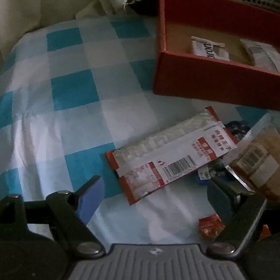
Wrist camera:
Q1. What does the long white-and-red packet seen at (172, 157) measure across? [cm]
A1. 5.4

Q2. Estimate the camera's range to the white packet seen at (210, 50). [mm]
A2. 314

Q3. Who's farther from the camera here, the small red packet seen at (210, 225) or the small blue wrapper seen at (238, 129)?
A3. small blue wrapper

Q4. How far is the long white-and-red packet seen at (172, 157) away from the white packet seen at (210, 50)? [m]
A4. 0.178

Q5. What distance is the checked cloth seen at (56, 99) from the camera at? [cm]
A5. 25.4

